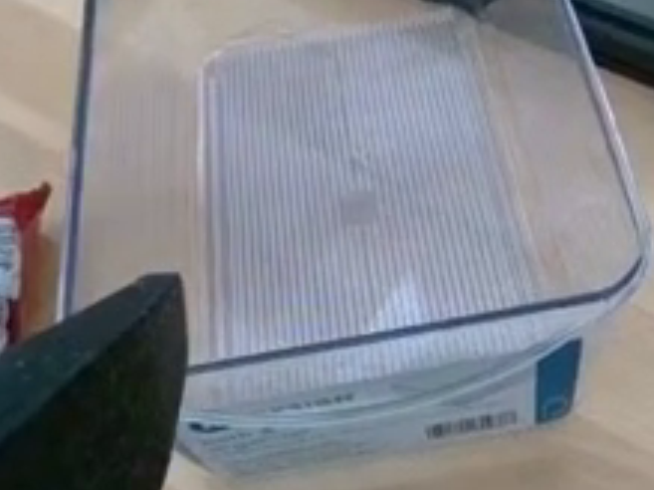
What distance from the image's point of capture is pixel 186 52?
45.1 centimetres

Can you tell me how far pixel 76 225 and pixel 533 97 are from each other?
202 millimetres

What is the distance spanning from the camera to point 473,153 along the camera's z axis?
39.2 cm

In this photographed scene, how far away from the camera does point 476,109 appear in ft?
1.327

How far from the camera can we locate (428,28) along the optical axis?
0.435 meters

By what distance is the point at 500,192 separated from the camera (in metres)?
0.378

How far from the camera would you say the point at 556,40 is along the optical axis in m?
0.305

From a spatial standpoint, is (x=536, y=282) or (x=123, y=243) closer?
(x=123, y=243)

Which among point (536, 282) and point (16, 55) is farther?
point (16, 55)

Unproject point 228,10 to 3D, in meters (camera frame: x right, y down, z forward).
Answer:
(-0.047, -0.113, 0.463)

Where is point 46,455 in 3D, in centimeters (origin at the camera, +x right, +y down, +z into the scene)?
(-2.1, 1.6, 7.8)

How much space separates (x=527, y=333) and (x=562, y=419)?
3.86 inches

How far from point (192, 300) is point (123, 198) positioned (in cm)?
6.3

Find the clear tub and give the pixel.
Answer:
[359,156]

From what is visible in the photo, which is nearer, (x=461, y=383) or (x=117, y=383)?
(x=117, y=383)

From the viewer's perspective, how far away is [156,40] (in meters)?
0.414

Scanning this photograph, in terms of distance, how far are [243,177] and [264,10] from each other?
0.327 ft

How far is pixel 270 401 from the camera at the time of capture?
10.18 inches
